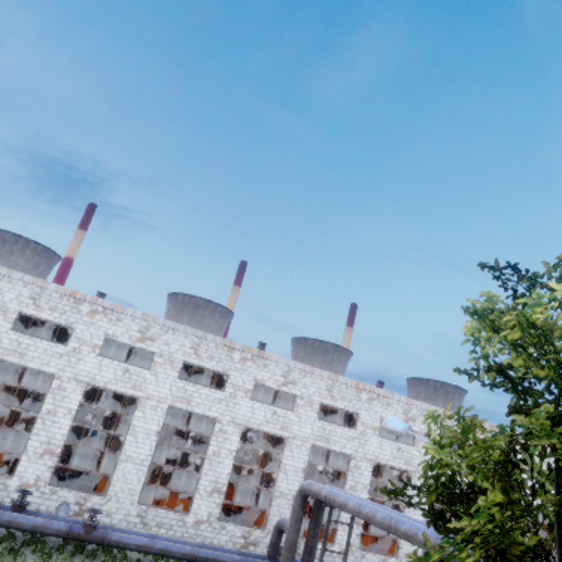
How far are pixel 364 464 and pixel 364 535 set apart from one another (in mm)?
6070

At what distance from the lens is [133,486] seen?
2548 cm

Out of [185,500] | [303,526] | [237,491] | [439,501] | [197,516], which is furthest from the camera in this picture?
[237,491]

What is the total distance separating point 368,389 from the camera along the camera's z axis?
3132 centimetres

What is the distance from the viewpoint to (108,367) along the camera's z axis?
2620 centimetres

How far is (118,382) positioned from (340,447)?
552 inches

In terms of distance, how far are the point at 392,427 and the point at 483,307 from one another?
25.3 ft

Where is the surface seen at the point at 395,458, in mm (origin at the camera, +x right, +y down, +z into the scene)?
(7470, 11512, 31303)

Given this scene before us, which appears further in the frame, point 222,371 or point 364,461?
point 364,461

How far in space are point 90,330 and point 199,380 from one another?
895 centimetres

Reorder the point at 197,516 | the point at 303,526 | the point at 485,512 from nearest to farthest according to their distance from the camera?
the point at 485,512, the point at 197,516, the point at 303,526

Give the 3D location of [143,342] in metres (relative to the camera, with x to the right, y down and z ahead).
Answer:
(-7.72, 3.46, 27.14)

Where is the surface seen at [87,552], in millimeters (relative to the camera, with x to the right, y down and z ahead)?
(-8316, 11668, 21015)

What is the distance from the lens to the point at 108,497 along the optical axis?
2497 cm

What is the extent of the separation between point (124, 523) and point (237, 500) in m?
17.2

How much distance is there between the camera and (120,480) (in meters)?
25.3

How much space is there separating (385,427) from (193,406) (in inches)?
629

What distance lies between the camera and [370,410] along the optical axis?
3136cm

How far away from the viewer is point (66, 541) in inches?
865

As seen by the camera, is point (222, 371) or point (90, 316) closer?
point (90, 316)

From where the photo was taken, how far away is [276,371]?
2960cm

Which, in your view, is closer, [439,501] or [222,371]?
[439,501]

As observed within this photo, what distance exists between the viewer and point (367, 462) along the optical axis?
30522 mm
